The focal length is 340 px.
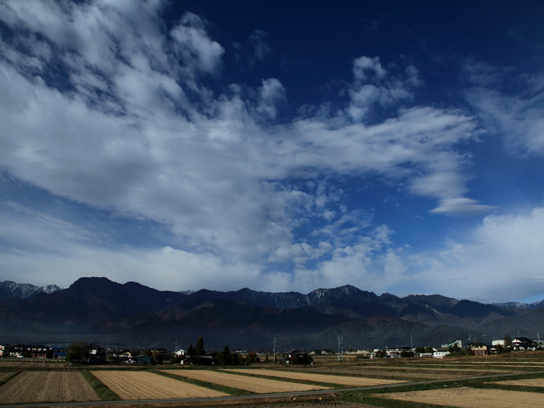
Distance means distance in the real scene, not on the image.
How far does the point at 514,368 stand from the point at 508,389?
1224 inches

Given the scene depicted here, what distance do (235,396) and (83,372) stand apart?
178ft

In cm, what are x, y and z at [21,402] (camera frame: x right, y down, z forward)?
(-2641, 2102, 3675)

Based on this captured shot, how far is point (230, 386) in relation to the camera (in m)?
51.1

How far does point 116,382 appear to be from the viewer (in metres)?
56.9

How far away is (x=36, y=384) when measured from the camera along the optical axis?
53.5 m

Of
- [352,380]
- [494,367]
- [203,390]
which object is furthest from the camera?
[494,367]

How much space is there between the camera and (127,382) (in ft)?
188

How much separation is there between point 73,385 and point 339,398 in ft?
134

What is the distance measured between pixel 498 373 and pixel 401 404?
3736 centimetres

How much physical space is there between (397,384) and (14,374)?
238 feet

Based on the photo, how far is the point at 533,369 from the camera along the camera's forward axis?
203 feet

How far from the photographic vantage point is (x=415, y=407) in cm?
3084

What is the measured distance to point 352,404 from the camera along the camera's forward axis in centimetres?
3457

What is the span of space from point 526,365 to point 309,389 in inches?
2161

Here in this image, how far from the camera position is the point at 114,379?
61932 millimetres

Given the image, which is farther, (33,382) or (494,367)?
(494,367)

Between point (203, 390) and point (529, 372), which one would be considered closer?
point (203, 390)

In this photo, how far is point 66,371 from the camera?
268ft

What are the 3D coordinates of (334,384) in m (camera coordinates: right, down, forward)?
(9.51, 27.35, 51.03)

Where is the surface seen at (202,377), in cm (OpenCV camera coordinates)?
(-1335, 3371, 6621)

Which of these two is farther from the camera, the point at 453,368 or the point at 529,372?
the point at 453,368

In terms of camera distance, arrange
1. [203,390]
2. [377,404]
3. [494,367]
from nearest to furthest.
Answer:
[377,404] < [203,390] < [494,367]
